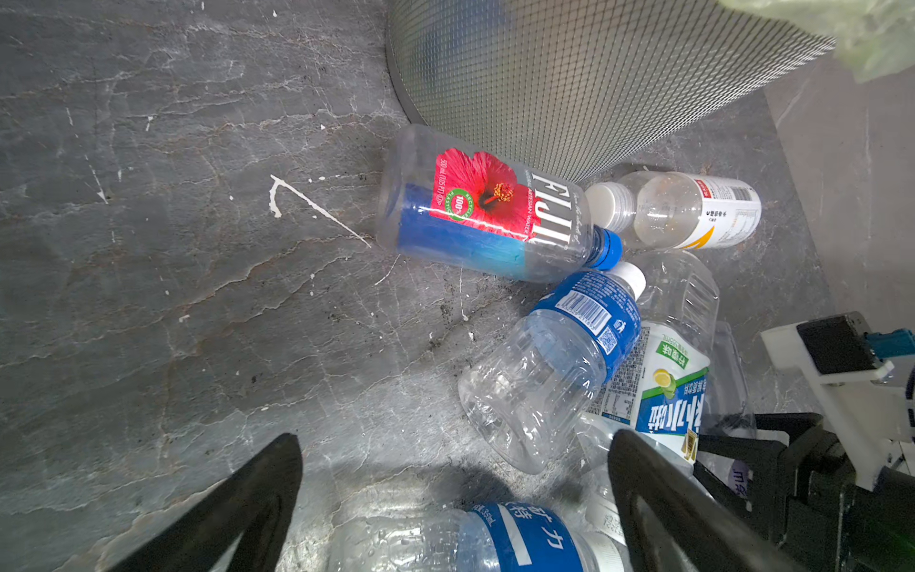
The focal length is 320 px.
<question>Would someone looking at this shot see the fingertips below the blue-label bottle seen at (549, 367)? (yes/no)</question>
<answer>Yes.</answer>
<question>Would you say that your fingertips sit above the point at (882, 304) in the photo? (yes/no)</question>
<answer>No.</answer>
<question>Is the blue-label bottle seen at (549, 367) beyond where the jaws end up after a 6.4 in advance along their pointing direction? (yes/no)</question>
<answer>No.</answer>
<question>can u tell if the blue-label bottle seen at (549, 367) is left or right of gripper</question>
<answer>right</answer>
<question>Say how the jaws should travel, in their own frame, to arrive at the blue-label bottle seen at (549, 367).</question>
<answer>2.1 in right, 1.6 in down, 3.2 in forward.</answer>
